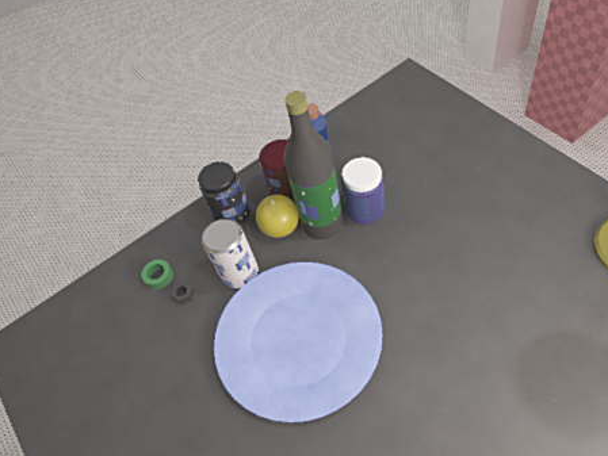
Query: The plate @ (298, 341) — depth (centimeters)?
Result: 88.4 centimeters
Query: Could you estimate how far point (320, 236) is from the camera (centimeters)?
Result: 98.3 centimeters
Query: Depth of point (285, 399) from the viewer (centimeters)?
Result: 82.7 centimeters
Query: Give the depth of point (210, 245) relative to the camera. Use centimeters.
Result: 87.0 centimeters
Query: how far away is the bottle @ (312, 172) from the camera in this shot
Use centimeters.
Result: 84.2 centimeters
Query: Is point (603, 161) nearer the camera than point (229, 267), or is it the reverse?
Result: point (229, 267)
Query: please estimate depth for the jar @ (363, 190)
Use centimeters.
Result: 91.5 centimeters
Query: Depth reading at point (512, 249) (centimeters)?
Result: 92.2 centimeters
